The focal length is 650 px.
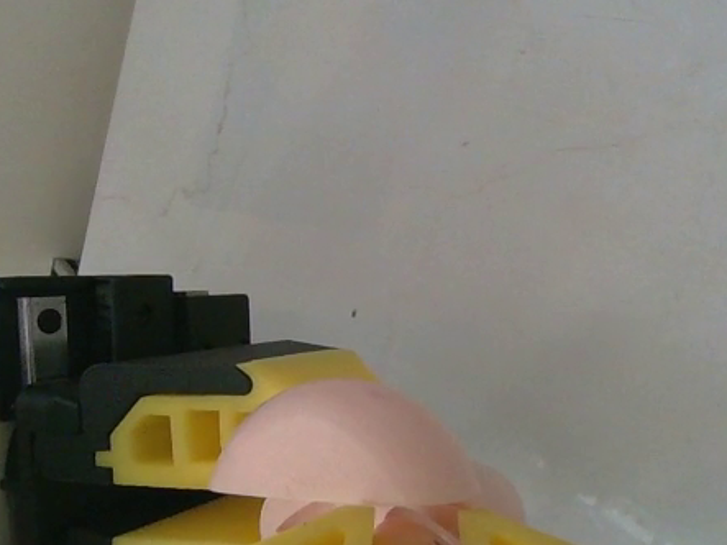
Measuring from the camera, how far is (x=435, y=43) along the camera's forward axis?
288mm

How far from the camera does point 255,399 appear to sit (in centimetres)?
12.7

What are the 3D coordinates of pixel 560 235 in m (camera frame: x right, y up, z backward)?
(0.072, 0.013, -0.231)

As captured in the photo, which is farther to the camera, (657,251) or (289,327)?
(289,327)

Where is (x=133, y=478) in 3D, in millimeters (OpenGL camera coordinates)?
(-48, -43, -136)

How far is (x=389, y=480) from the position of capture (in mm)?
89

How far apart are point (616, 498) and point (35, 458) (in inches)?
6.76

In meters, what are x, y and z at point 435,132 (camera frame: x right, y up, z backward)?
(0.032, 0.061, -0.284)

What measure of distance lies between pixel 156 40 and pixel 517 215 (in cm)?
38.8

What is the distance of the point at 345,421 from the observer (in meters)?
0.094

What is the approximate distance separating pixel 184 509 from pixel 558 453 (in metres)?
0.131

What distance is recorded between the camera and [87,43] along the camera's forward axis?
618 millimetres

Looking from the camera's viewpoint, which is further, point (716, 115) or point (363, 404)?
point (716, 115)

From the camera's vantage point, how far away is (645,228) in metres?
0.207

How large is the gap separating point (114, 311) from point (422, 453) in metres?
0.106

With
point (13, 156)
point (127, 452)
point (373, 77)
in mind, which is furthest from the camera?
point (13, 156)

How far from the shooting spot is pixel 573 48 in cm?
23.4

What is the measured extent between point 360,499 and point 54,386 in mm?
89

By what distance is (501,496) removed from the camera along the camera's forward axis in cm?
10.5

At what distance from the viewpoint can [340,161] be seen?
0.333 metres

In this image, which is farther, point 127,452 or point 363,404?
point 127,452

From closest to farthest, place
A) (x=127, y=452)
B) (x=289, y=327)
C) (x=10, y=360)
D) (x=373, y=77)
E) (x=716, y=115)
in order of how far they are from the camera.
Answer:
(x=127, y=452) → (x=10, y=360) → (x=716, y=115) → (x=373, y=77) → (x=289, y=327)
